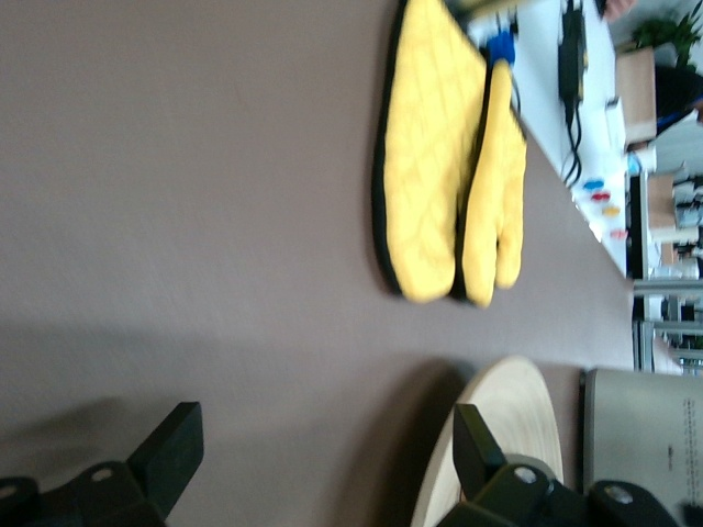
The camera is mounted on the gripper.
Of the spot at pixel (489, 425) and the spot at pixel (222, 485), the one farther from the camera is the spot at pixel (489, 425).
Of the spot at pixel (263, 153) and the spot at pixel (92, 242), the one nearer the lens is the spot at pixel (92, 242).
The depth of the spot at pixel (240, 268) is 19.7 cm.
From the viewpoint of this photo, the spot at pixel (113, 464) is 11.3 cm away.
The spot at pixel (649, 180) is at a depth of 192.9 cm.
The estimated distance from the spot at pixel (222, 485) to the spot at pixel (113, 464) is 8.3 cm.
